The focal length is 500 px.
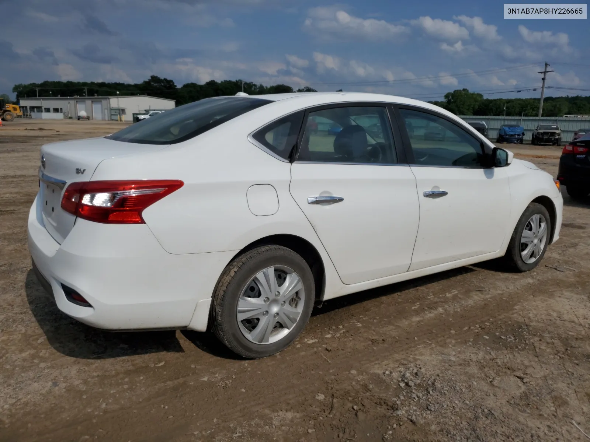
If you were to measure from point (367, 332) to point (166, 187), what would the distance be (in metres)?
1.82

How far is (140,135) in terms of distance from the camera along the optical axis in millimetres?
3406

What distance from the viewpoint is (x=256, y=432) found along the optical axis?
2.48 m

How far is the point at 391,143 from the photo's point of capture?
371cm

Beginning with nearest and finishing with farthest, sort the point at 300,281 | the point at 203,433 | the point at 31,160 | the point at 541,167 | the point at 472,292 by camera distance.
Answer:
the point at 203,433 < the point at 300,281 < the point at 472,292 < the point at 31,160 < the point at 541,167

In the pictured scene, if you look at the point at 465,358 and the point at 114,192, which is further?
the point at 465,358

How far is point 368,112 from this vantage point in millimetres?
3684

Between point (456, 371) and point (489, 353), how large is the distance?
38 cm

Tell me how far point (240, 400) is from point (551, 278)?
11.6 feet

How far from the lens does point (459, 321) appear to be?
383cm

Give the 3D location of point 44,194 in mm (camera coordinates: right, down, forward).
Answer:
(-1614, -172, 3236)

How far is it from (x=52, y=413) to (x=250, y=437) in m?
1.03

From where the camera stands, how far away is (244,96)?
384 centimetres

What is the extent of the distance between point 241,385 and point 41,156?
1.98 meters

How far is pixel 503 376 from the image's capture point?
302cm

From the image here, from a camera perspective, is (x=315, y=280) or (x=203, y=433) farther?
(x=315, y=280)

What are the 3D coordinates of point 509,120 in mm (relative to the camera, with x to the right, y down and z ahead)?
(20658, -9681, 48344)

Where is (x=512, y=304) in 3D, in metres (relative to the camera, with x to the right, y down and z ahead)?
(1.81, 0.70, 4.18)

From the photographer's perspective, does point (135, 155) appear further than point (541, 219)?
No

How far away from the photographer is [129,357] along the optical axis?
3143 millimetres

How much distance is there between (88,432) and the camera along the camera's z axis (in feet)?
7.97

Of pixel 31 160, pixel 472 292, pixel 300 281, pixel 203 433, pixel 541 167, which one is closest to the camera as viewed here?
pixel 203 433

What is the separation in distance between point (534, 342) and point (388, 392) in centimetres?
133
